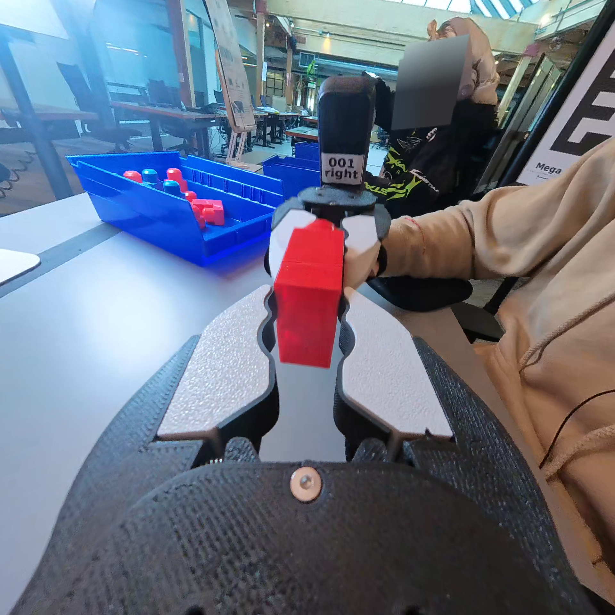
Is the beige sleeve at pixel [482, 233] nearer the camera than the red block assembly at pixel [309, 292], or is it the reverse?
the red block assembly

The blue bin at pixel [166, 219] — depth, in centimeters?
~37.2 cm

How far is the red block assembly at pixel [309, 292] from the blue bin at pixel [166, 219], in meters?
~0.346 m

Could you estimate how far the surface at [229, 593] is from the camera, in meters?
~0.038 m

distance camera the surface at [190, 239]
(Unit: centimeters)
~37.0 cm

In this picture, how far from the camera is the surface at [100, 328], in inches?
~10.9 in

